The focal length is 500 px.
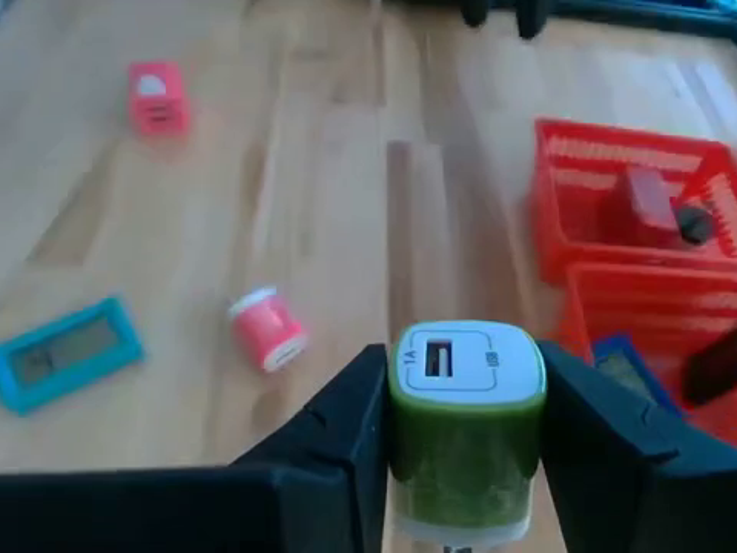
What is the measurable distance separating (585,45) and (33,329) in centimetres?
54.0

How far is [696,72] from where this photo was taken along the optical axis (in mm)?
494

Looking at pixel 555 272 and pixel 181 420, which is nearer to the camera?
pixel 181 420

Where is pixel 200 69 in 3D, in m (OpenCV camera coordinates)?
(-0.139, -0.173, 0.429)

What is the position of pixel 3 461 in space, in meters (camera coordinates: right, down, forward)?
(-0.172, 0.088, 0.253)

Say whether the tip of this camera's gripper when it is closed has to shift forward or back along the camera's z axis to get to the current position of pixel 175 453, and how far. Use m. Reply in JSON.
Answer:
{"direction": "forward", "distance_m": 0.150}

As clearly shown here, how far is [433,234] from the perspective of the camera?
34.7cm

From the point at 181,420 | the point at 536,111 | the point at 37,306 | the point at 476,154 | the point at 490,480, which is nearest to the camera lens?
the point at 490,480

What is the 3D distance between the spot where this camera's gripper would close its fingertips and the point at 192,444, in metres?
0.201

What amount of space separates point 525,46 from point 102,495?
54.9 cm

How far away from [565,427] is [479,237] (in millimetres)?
278

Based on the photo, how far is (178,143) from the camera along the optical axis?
0.379 meters

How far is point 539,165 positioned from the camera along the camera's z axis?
0.324 metres

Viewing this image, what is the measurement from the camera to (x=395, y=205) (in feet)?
1.182

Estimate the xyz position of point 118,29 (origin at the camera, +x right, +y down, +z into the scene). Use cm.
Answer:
(-21.4, -21.3, 44.9)

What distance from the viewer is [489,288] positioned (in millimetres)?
325

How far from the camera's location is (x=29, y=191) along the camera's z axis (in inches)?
13.59

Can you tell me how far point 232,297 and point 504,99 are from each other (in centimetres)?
29.8

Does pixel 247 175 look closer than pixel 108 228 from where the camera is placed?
No

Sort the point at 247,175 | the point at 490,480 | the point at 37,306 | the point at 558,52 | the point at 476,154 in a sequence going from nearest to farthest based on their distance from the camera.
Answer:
the point at 490,480, the point at 37,306, the point at 247,175, the point at 476,154, the point at 558,52

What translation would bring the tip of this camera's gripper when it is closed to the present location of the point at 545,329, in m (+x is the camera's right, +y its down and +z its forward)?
(0.092, 0.016, 0.203)

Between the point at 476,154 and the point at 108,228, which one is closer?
the point at 108,228

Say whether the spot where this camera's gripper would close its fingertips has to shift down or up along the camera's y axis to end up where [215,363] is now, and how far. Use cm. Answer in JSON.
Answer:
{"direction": "down", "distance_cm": 3.0}

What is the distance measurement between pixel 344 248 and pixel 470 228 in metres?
0.092

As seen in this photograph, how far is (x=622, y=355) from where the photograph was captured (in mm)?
284

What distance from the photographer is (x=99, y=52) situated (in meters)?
0.430

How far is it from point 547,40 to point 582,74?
60mm
